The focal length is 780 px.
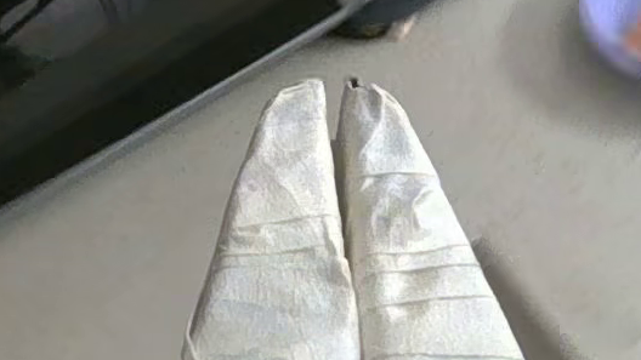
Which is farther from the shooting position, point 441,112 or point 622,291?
point 441,112

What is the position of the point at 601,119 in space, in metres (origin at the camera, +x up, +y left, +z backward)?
(0.042, -0.189, -0.547)

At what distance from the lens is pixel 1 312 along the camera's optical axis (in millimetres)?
579

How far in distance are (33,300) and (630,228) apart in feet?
1.37

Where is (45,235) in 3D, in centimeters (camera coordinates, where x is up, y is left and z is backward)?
(-4.5, 22.1, -61.2)

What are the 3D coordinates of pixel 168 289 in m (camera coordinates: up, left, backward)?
(-0.077, 0.109, -0.550)

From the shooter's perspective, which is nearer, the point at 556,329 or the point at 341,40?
the point at 556,329

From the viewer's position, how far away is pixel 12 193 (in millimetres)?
601

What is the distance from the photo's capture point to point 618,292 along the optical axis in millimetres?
472

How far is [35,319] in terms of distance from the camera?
22.25 inches

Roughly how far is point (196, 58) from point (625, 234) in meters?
0.33

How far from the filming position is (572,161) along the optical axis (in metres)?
0.53

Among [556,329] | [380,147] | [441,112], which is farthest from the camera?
[441,112]

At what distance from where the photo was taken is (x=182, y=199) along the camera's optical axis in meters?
0.59

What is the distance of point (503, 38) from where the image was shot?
617 mm

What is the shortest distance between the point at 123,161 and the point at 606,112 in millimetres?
369

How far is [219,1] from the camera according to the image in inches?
22.75

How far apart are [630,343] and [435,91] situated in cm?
23.5

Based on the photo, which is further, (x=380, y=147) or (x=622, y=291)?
(x=622, y=291)

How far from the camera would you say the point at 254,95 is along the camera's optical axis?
25.04 inches

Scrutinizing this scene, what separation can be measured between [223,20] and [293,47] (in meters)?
0.07

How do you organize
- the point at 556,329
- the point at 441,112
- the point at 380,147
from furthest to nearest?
the point at 441,112 → the point at 556,329 → the point at 380,147

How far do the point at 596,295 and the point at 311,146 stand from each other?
1.342 ft
